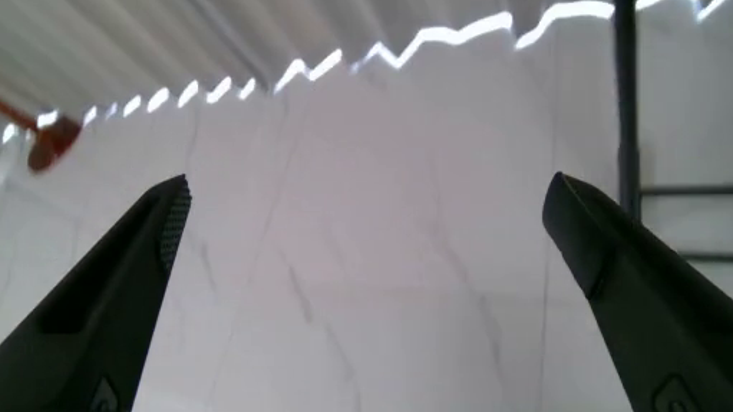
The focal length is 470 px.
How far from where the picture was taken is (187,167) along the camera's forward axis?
177.3cm

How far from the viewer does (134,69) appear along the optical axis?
6.222 ft

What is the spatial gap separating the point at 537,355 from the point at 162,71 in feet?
5.689

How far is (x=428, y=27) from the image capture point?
1.502 m

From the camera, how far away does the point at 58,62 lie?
1939mm

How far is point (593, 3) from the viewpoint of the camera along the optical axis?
4.308 ft

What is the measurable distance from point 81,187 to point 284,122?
1.130 meters

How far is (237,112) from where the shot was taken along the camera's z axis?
182.7cm

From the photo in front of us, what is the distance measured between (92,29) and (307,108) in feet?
3.042

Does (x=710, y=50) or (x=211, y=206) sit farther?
(x=211, y=206)

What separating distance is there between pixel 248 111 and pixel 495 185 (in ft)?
3.416

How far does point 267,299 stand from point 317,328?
201 millimetres

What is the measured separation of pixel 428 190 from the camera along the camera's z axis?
1269mm

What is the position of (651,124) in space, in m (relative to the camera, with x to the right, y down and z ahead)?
(0.647, -0.187, 1.098)

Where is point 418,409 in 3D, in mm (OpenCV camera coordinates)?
(107, 431, 990)

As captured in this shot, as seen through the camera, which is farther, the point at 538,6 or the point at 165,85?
the point at 165,85

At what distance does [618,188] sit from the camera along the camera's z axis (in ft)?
3.330

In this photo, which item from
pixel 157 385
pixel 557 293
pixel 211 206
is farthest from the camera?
pixel 211 206

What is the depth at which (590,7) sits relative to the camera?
4.319ft

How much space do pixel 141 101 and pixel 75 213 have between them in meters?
0.596

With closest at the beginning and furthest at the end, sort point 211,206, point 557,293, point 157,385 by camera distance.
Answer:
point 557,293
point 157,385
point 211,206

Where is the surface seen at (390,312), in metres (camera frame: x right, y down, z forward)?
(0.057, 0.258, 1.135)

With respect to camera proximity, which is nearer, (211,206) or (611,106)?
(611,106)
